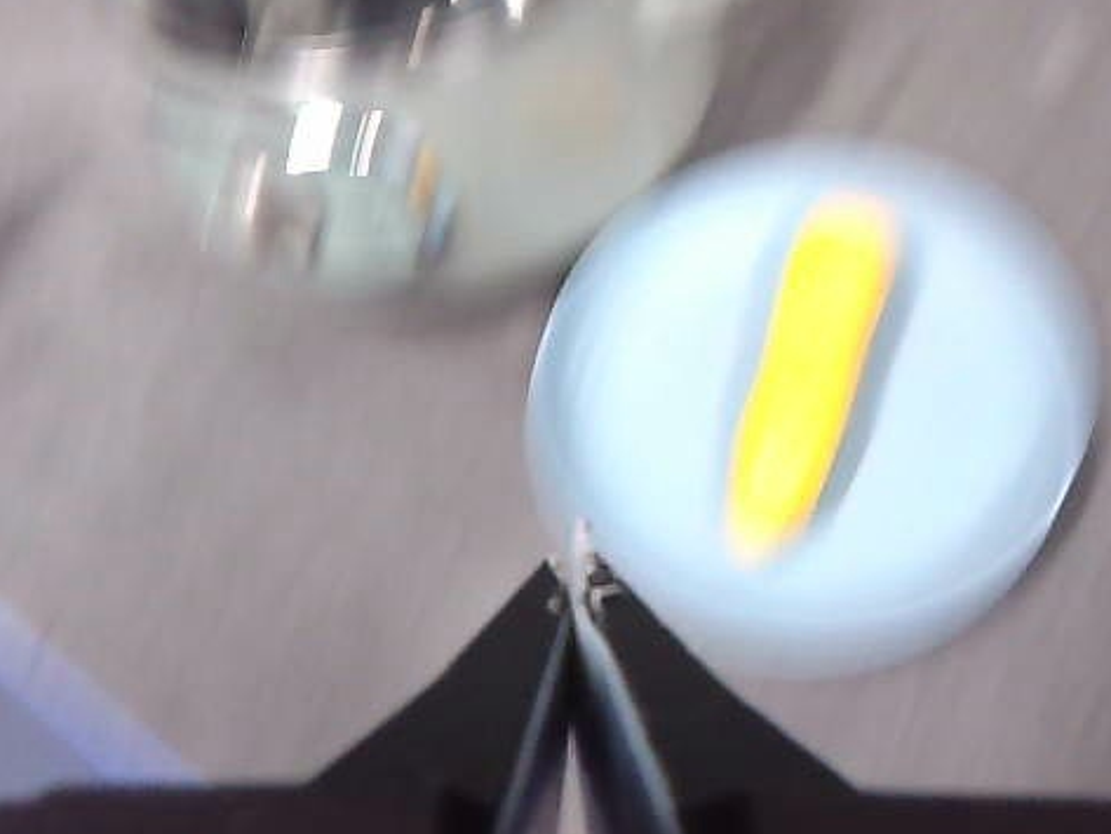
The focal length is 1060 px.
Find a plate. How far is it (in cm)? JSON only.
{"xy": [982, 503], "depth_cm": 37.3}
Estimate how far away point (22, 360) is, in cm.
48.8
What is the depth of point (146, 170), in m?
0.54
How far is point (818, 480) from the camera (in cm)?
36.7
